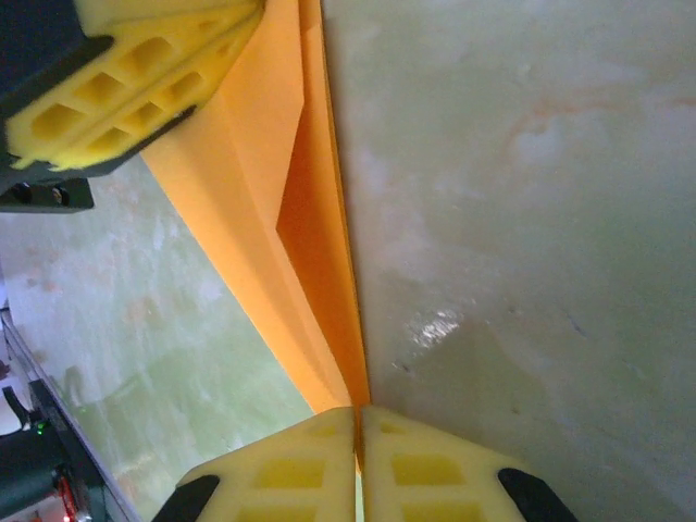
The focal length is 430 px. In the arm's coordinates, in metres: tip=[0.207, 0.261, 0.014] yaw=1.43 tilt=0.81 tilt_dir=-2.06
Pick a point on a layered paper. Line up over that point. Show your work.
Layered paper: at (310, 261)
Going straight down, the gripper lands at: (370, 420)
Gap right in the image: about -0.015 m
Gap up in the image: about 0.035 m
Image right, in the arm's axes = (cos(yaw), sin(yaw)) = (cos(1.43), sin(1.43)) = (0.140, 0.990)
Image up, in the arm's axes = (-sin(yaw), cos(yaw)) = (-0.990, 0.140)
Move = gap right * image right + gap up * image up = -0.015 * (0.140, 0.990) + 0.035 * (-0.990, 0.140) = (-0.037, -0.010) m
Goal = tip + move = (0.207, 0.261) + (-0.037, -0.010) = (0.170, 0.251) m
Distance to move = sqrt((-0.037)^2 + (-0.010)^2) = 0.038 m
Lined up already (within 0.02 m)? 0.038 >= 0.02, so no
